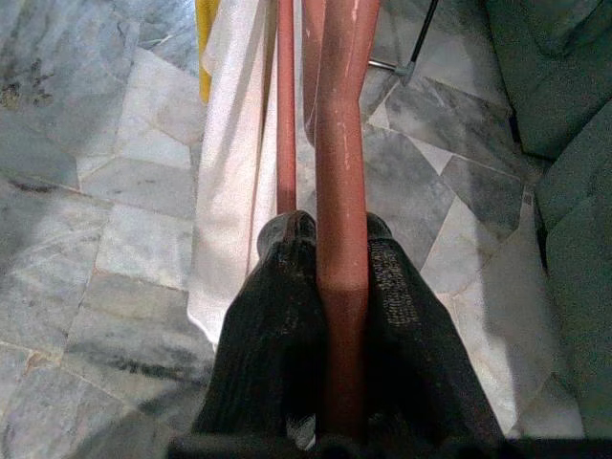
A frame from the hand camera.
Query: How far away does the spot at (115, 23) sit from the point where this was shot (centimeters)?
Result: 109.8 cm
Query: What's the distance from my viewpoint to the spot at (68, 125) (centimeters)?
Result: 89.8 cm
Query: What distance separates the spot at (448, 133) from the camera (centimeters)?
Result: 112.6 cm
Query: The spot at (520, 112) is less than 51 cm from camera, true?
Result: no
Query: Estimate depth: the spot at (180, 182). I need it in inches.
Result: 34.5 in
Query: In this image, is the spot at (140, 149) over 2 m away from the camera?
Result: no
